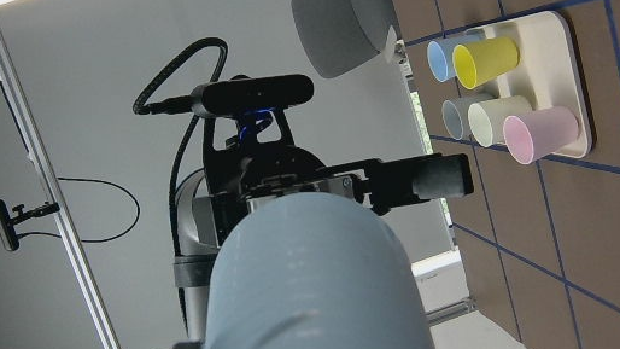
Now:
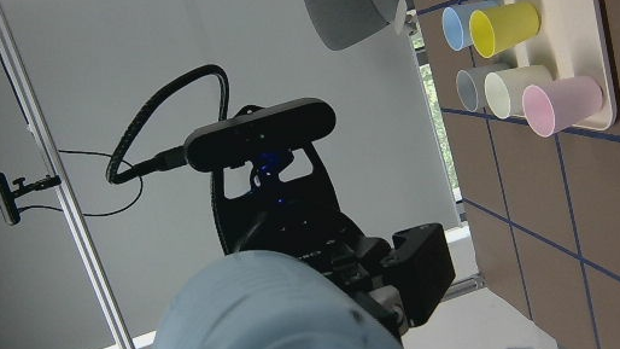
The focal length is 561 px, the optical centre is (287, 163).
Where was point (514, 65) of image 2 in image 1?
[496, 96]
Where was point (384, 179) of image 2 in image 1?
hidden
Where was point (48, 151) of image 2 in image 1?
[48, 179]
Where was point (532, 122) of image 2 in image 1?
[513, 151]
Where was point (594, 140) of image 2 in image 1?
[572, 167]
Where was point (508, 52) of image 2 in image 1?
[490, 83]
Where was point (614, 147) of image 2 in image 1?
[591, 174]
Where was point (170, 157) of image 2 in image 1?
moved
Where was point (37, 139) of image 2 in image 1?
[37, 167]
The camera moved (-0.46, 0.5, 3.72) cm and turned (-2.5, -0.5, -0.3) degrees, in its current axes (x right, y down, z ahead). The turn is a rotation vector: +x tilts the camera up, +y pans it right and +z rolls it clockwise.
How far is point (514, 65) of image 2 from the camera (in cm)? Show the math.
In image 1: (496, 96)
Lens distortion: small
Without the rotation = (496, 96) rotated by (2.5, 0.5, 0.3) degrees = (503, 72)
Parallax in x = 503 - 514 = -11 px
Pixels from centre = 503 - 287 = 216 px
Depth = (focal length * move right - pixels from centre * move ahead) / parallax = (561 * (-0.46) - 216 * 3.72) / (-11) = (-258.06 - 803.52) / (-11) = -1061.58 / (-11) = 96.5 cm
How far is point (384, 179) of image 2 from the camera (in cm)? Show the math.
In image 1: hidden, so can't triangulate
Depth by eye ≈ 250.3 cm
